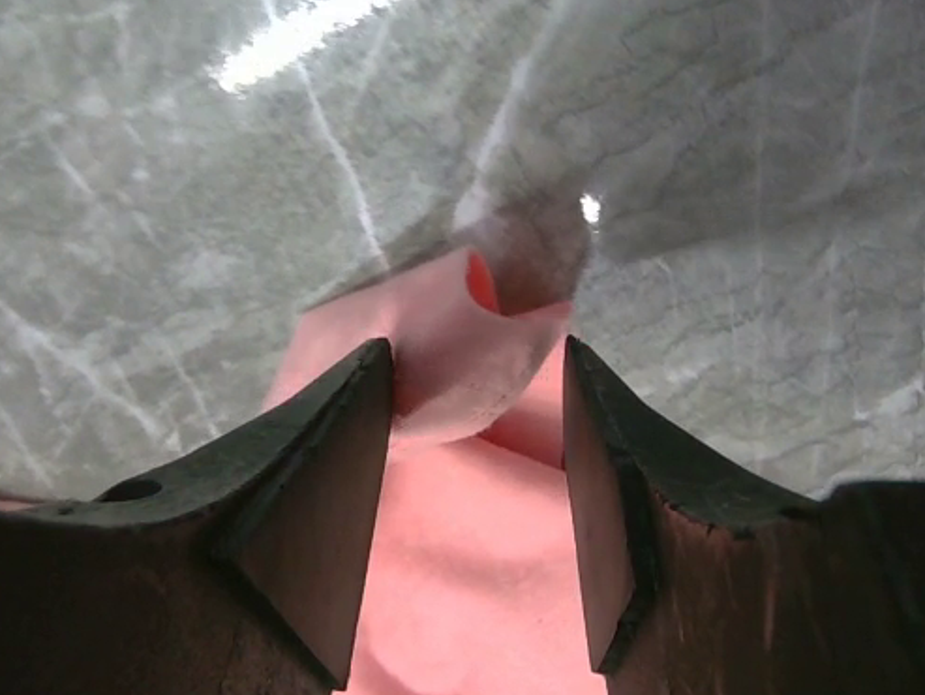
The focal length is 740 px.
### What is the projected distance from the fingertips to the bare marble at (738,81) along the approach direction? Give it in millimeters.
34 mm along the approach axis.

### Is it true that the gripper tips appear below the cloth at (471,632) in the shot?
No.

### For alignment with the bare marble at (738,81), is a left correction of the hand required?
No.

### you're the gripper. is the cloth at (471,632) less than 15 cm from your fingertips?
Yes.

